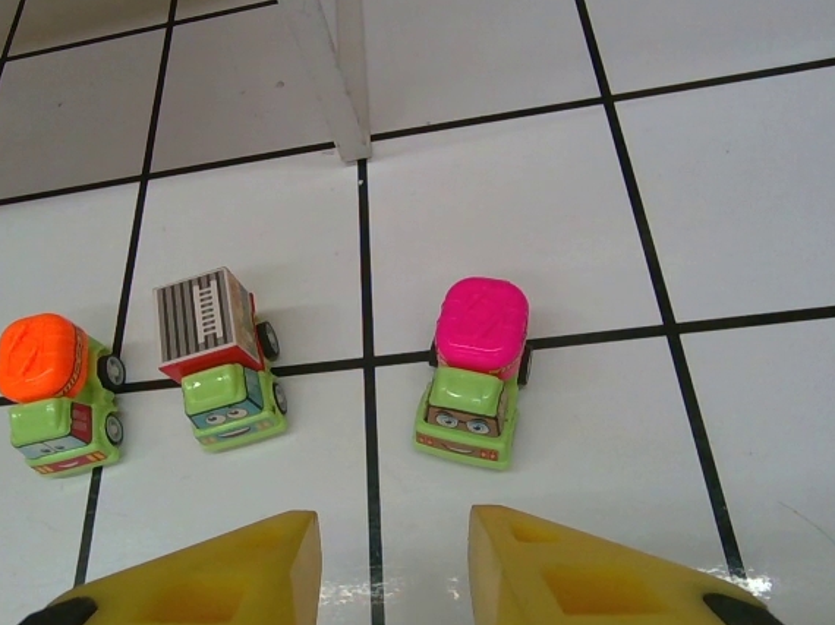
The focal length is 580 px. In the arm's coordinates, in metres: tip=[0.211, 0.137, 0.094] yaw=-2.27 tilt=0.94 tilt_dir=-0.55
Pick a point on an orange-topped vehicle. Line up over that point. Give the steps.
Orange-topped vehicle: at (60, 375)
Spot straight below the gripper: (452, 571)
Gap right in the picture ≈ -0.118 m
Gap up in the picture ≈ 0.060 m
Picture right, in the arm's axes = (cos(yaw), sin(yaw)) = (cos(-2.27), sin(-2.27)) = (-0.644, -0.765)
Picture up, in the arm's axes = (-sin(yaw), cos(yaw)) = (0.765, -0.644)
Move = gap right × picture right + gap up × picture up = -0.118 × (-0.644, -0.765) + 0.060 × (0.765, -0.644) = (0.122, 0.052) m
Target = tip + move = (0.211, 0.137) + (0.122, 0.052) = (0.333, 0.189) m
Distance to move = √(0.122² + 0.052²) = 0.133 m
Lined up already (within 0.02 m)? 0.133 ≥ 0.02, so no
